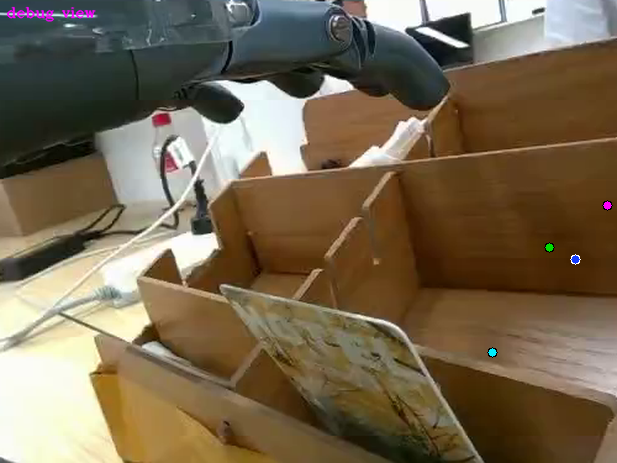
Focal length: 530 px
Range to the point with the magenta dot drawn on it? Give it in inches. around 6 inches
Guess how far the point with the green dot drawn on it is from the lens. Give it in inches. around 6 inches
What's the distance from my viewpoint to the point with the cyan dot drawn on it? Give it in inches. around 6 inches
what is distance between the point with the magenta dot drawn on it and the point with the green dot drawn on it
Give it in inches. around 1 inch
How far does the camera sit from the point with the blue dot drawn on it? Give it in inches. around 6 inches
